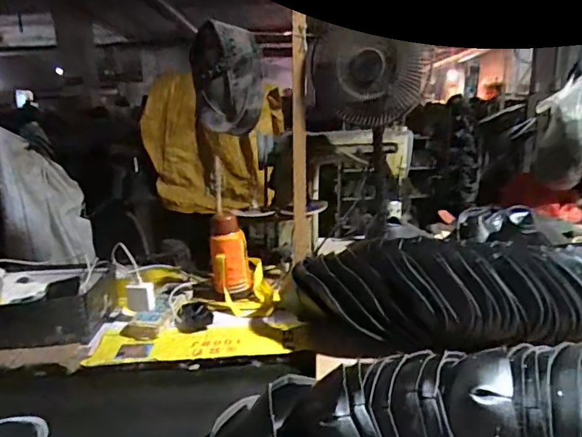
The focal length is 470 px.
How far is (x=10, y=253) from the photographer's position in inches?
67.68

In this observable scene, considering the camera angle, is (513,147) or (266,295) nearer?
(266,295)

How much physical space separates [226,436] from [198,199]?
6.944 feet

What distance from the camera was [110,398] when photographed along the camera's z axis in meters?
0.882

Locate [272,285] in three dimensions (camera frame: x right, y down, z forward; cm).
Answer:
(-4.7, 16.7, 116.4)

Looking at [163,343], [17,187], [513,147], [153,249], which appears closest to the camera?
[163,343]

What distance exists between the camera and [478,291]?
0.787 m

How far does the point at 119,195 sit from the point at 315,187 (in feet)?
4.909

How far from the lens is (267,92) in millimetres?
2366

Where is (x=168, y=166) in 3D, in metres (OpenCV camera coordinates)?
(-0.698, -0.297, 2.656)

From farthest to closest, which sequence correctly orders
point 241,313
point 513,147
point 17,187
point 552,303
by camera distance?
point 513,147 > point 17,187 > point 241,313 > point 552,303

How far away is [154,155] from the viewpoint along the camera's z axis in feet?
8.605

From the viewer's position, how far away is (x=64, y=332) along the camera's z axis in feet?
3.127

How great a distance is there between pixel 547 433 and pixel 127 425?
71.7cm

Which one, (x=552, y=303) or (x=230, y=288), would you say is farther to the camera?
(x=230, y=288)

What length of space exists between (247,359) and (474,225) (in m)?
0.851

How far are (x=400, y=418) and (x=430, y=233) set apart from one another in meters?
1.189

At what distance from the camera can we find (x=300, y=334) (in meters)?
0.962

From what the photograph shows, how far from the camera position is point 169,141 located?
261.2 cm

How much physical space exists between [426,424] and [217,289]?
681mm

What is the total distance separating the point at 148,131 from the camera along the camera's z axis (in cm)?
254.9

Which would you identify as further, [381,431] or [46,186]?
[46,186]

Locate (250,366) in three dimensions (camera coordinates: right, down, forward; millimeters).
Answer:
(-78, 285, 896)
